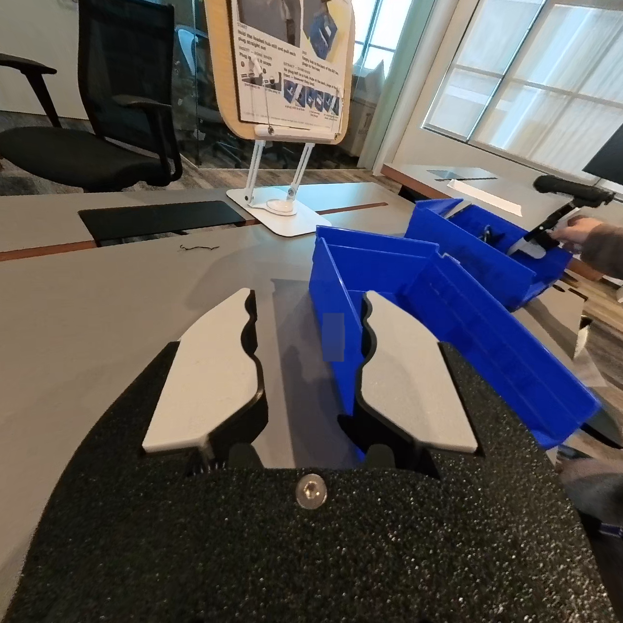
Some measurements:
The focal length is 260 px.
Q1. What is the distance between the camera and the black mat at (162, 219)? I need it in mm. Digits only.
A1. 462

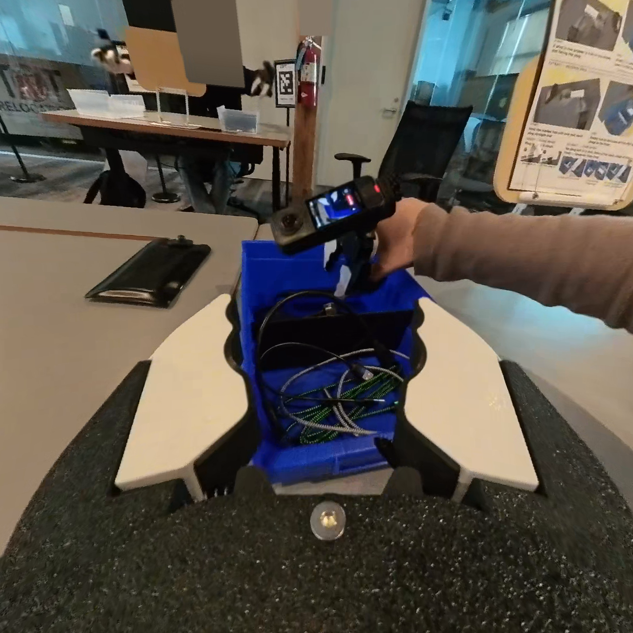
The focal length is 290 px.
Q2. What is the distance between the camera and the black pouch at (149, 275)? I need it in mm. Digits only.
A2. 464

